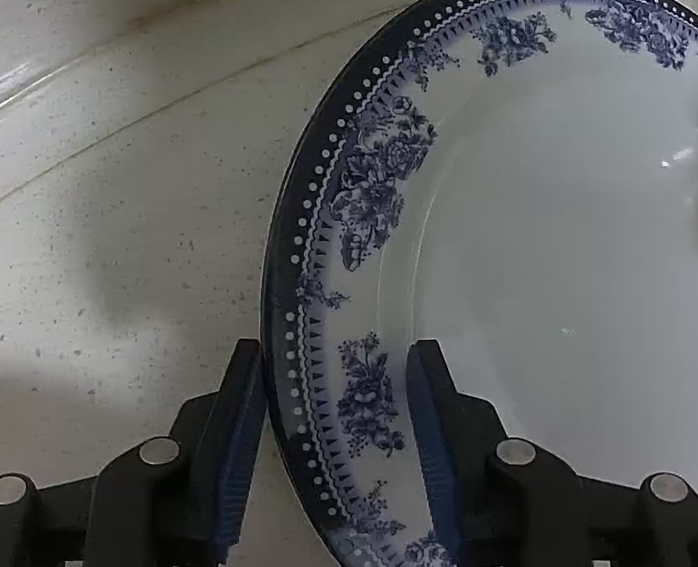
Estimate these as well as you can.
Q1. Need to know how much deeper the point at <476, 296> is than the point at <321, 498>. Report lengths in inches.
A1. 1.0

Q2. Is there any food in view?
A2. No, there isn't.

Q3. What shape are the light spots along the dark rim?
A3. Round dots.

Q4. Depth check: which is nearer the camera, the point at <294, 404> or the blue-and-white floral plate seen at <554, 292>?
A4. point at <294, 404>

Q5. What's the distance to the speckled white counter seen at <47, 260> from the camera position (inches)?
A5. 4.9

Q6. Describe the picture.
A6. A black gripper's two fingers straddle the rim of a white plate with a dark blue floral border, on a speckled off-white surface.

